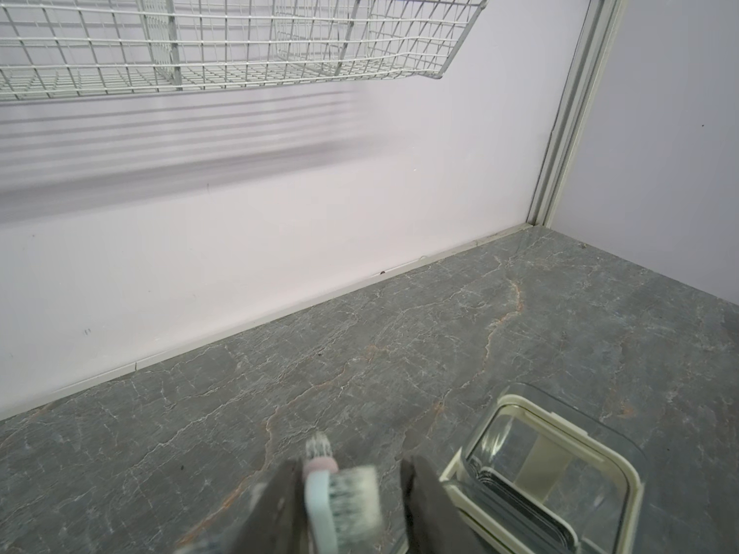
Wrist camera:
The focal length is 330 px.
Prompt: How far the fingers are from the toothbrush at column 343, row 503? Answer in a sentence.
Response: The Euclidean distance from the gripper fingertips to the toothbrush at column 343, row 503 is 16 mm.

